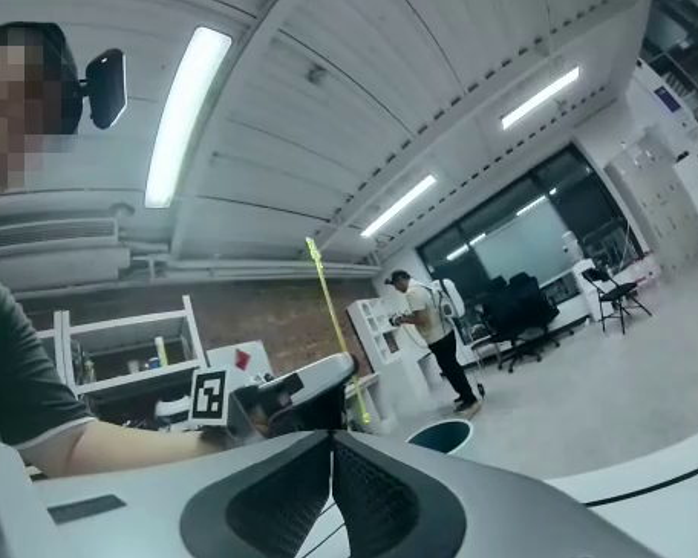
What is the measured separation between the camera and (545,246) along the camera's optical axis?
3.45 metres

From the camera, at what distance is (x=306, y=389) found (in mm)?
214

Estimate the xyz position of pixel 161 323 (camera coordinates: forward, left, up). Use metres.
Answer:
(1.572, 1.568, -0.325)

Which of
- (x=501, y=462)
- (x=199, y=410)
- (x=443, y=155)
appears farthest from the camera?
(x=443, y=155)

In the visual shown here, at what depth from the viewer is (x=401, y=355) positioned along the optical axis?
144.48 inches

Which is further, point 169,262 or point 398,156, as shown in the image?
point 398,156

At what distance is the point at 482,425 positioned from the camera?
1.69 m

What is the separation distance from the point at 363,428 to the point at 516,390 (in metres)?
1.87

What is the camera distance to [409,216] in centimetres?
430.4

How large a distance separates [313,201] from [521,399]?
3200mm

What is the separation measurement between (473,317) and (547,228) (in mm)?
2103

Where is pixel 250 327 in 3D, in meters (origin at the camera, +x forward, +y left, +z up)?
(2.711, 1.247, -0.598)

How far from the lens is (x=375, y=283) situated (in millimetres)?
5327

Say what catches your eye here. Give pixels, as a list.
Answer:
- cup (438, 437)
- stick (331, 312)

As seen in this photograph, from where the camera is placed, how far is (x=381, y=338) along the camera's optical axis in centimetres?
399.7

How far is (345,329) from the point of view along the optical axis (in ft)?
12.77

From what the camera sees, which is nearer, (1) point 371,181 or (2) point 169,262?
(2) point 169,262

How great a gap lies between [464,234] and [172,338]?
4.98 metres
